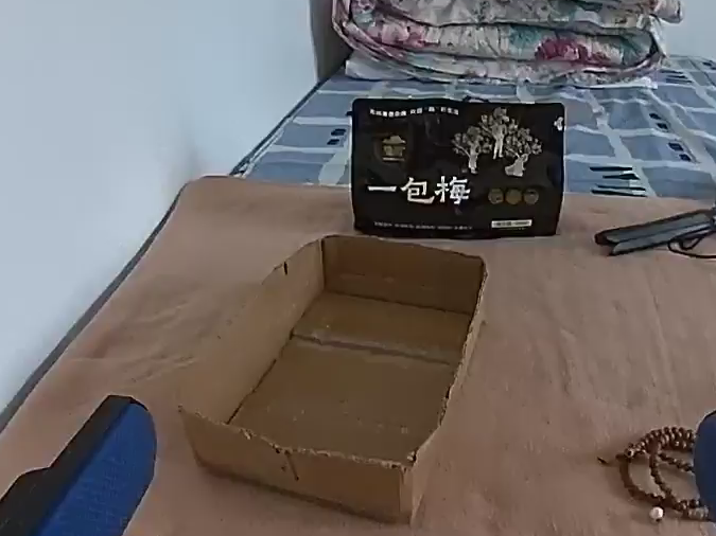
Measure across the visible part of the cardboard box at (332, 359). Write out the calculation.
Physical size ≈ 18.2 cm
Endpoints: (222, 328), (450, 394)
Size in the image = √((450 - 222)² + (394 - 328)²) = 237 px
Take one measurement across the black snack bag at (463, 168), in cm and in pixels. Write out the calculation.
Physical size ≈ 23.1 cm
Endpoints: (351, 166), (562, 170)
Size in the image = √((562 - 351)² + (170 - 166)²) = 211 px
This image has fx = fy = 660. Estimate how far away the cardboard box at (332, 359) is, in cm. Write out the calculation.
Distance = focal length · physical size / size in the image = 660 · 18.2 / 237 = 50.7 cm
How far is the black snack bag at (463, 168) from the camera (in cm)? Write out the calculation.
Distance = focal length · physical size / size in the image = 660 · 23.1 / 211 = 72.3 cm
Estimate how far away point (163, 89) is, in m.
0.736
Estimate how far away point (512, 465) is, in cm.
43.1
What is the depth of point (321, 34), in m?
1.399
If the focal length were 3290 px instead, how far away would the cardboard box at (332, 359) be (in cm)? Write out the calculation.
Distance = focal length · physical size / size in the image = 3290 · 18.2 / 237 = 252.6 cm
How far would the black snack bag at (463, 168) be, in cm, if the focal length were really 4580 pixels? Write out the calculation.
Distance = focal length · physical size / size in the image = 4580 · 23.1 / 211 = 501.4 cm
